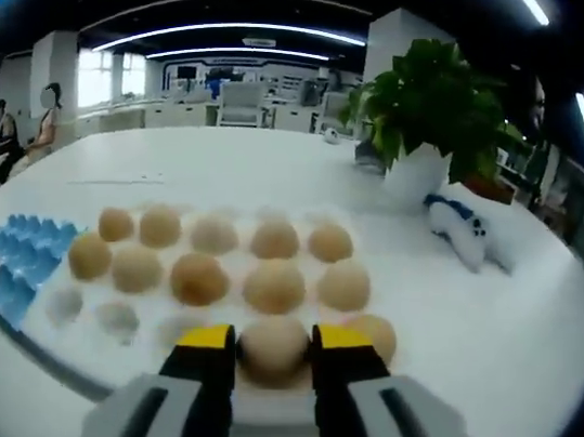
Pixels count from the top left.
depth to pixel (324, 116) (cm): 242.4
depth to pixel (398, 148) (cm): 34.6
depth to pixel (449, 323) (cm): 17.1
depth to pixel (399, 181) (cm): 41.8
depth to pixel (258, 100) (cm): 217.1
